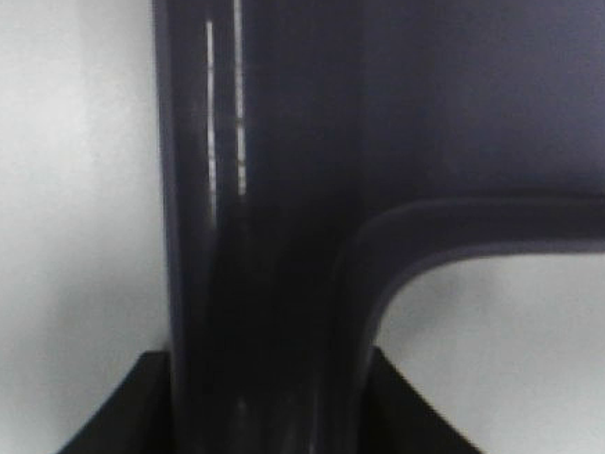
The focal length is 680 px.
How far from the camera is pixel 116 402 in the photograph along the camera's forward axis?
0.314 ft

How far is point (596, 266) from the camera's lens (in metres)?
0.14

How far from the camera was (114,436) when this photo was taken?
0.284 feet

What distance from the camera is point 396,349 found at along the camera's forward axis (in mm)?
142

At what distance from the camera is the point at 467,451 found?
0.09 meters

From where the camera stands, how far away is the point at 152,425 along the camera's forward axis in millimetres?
93

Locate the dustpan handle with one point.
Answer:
(259,237)

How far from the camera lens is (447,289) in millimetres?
140
